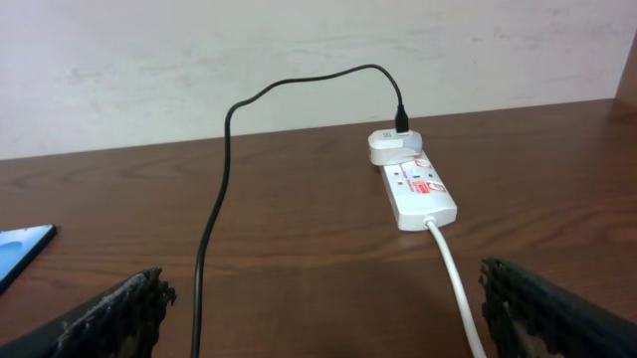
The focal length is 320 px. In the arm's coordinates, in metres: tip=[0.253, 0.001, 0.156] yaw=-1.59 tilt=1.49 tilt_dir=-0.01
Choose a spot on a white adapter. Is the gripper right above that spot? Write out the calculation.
White adapter: at (390, 149)
Where the gripper would land: below the picture
Error right in the picture: about 0.082 m
Error up in the picture: about 0.313 m
Picture right, in the arm's axes = (cos(yaw), sin(yaw)) = (cos(-1.59), sin(-1.59)) = (-0.019, -1.000)
Picture up, in the arm's axes = (-sin(yaw), cos(yaw)) = (1.000, -0.019)
Move = error right * picture right + error up * picture up = 0.082 * (-0.019, -1.000) + 0.313 * (1.000, -0.019) = (0.311, -0.088) m
Goal = tip + move = (0.253, 0.001) + (0.311, -0.088) = (0.564, -0.087) m
Distance to move = sqrt(0.311^2 + (-0.088)^2) = 0.323 m
Lined up (within 0.02 m)? 0.323 >= 0.02, so no
